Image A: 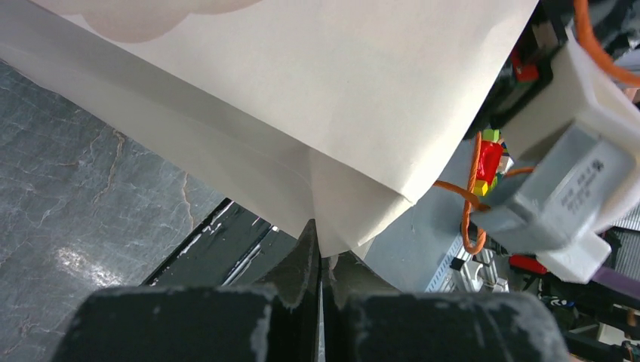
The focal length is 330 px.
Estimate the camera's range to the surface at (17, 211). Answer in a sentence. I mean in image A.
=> The depth of the surface at (17, 211) is 23.0 cm.
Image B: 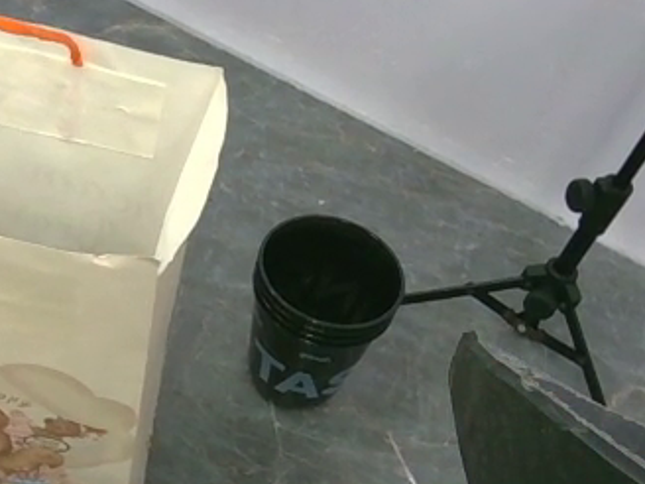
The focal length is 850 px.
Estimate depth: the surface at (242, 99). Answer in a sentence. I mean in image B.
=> The estimated depth of the surface at (242, 99) from the camera is 78.7 cm.
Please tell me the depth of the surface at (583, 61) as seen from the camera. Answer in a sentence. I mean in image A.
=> The surface at (583, 61) sits 10.6 cm from the camera.
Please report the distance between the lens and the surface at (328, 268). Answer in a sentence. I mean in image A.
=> The surface at (328, 268) has a depth from the camera of 8.8 cm.
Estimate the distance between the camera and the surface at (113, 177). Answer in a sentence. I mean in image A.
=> The range from the camera to the surface at (113, 177) is 26.7 cm.
